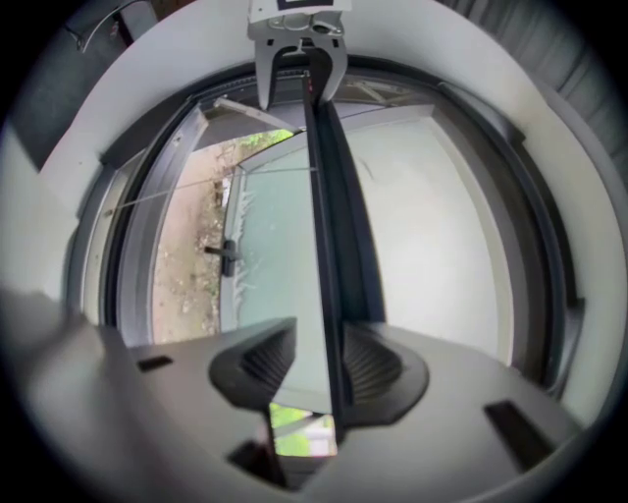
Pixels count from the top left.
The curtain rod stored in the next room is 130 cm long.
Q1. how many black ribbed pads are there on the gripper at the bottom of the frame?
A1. There are two black ribbed pads.

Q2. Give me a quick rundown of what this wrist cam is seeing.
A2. It's a fisheye view of a window with frosted-looking panes and a dark upright bar down the middle. The left pane is swung open, showing bare ground and some greenery outside. Gripper fingers come in from the bottom, and a grey two-pronged claw is at the top by the bar.

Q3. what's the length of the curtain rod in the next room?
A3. 130 cm

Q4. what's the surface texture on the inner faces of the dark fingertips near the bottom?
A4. They have a ridged texture with rows of parallel grooves.

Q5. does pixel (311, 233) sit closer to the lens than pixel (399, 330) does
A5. nope

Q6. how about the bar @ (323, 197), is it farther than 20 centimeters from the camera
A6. nope

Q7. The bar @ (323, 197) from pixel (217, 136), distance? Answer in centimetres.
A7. The distance of the bar @ (323, 197) from pixel (217, 136) is about 66.7 centimeters.

